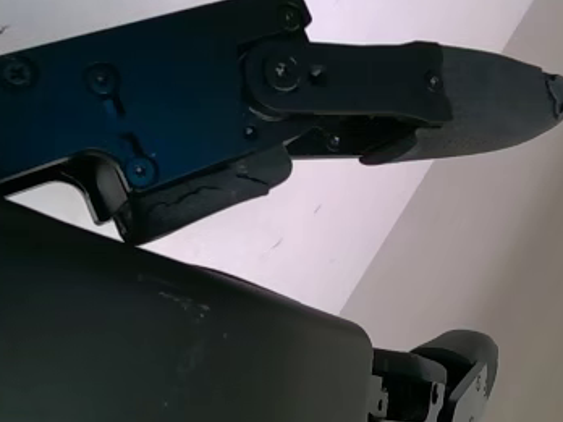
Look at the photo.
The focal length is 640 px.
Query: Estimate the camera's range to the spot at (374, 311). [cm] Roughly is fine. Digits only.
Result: 65
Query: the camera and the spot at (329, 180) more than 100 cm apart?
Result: no
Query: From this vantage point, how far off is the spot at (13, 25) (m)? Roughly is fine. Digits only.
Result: 0.26
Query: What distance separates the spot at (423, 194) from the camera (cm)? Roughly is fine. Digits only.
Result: 66
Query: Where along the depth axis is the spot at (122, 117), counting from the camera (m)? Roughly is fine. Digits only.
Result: 0.08
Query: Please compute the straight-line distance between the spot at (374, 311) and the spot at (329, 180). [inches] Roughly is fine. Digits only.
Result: 8
